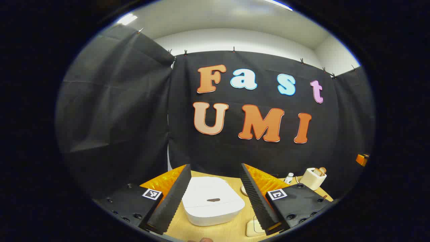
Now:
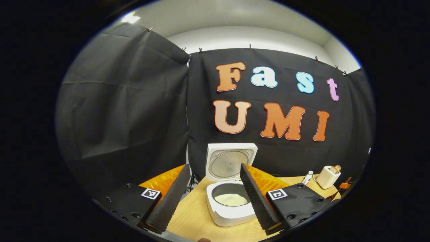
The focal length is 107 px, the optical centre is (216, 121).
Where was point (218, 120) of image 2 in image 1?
[197, 121]
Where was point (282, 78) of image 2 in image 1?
[262, 80]
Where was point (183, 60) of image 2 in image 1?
[168, 62]
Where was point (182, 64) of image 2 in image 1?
[166, 66]
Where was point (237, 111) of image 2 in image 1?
[215, 112]
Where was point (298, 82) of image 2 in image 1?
[279, 84]
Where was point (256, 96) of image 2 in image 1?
[235, 98]
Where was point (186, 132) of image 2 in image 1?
[166, 132]
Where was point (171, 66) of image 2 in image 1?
[154, 67]
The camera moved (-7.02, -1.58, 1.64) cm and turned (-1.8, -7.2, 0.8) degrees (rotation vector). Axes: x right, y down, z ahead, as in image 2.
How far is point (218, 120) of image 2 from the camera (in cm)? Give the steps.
Match in image 1: (197, 121)
Lens distortion: small
Without the rotation = (197, 121) rotated by (1.8, 7.2, -0.8) degrees = (211, 118)
Parallax in x = 211 - 218 = -7 px, too small to triangulate
Depth: about 93.5 cm
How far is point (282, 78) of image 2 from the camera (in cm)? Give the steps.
Match in image 1: (262, 80)
Lens distortion: too large to triangulate
Depth: about 72.6 cm
